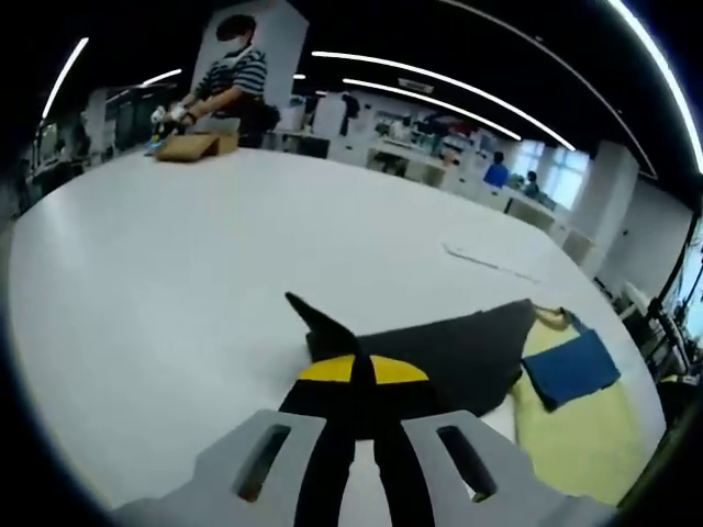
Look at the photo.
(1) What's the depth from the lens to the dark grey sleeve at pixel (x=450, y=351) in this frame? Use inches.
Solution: About 9.0 in.
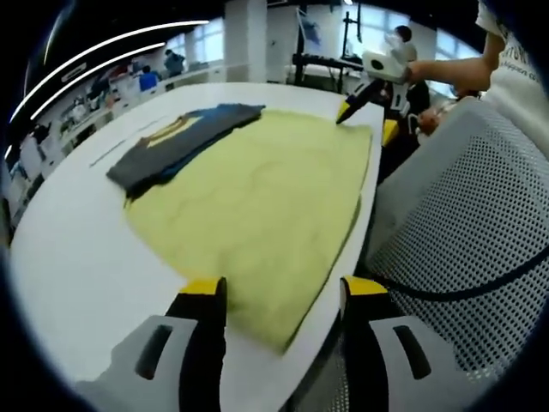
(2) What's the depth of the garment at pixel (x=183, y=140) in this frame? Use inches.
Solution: About 10.9 in.
